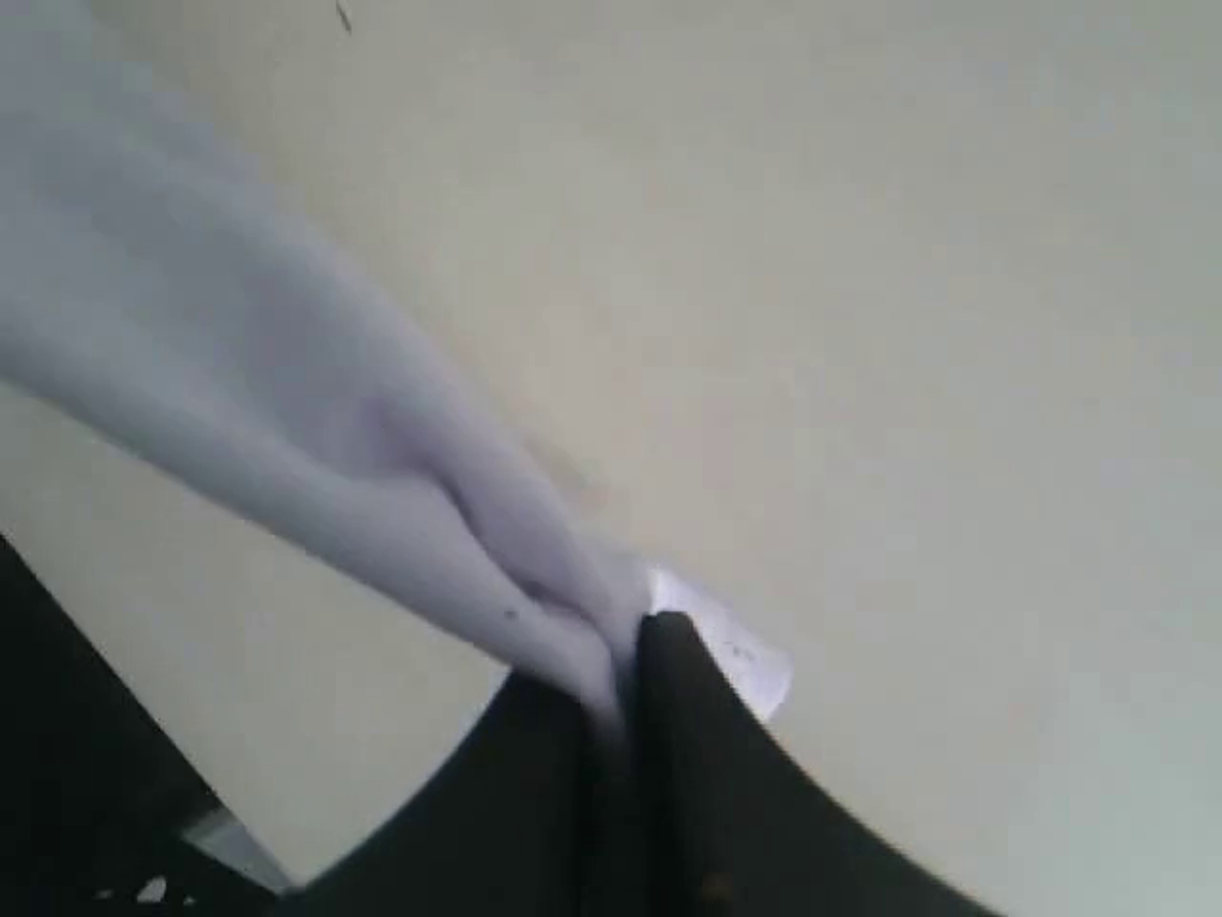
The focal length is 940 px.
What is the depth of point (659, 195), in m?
0.372
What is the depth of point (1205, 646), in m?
0.349
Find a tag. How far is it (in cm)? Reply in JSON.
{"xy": [757, 669], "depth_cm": 34.2}
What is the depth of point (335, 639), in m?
0.341
